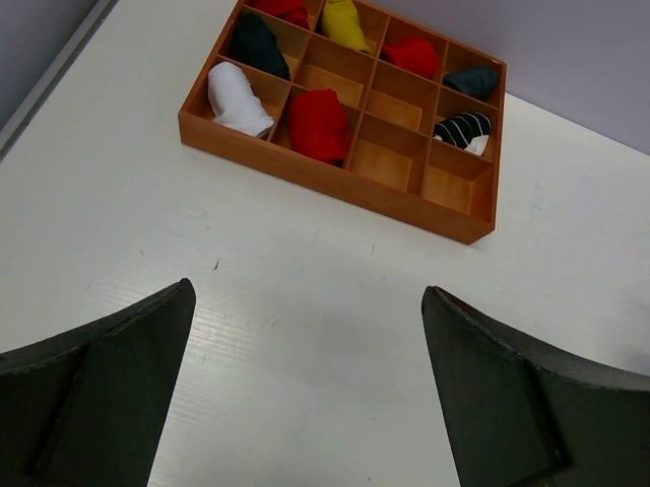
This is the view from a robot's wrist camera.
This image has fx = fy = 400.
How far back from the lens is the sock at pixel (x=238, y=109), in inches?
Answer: 15.4 inches
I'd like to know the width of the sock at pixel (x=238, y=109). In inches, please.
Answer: 1.7 inches
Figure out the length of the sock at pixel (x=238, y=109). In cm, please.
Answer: 8.1 centimetres
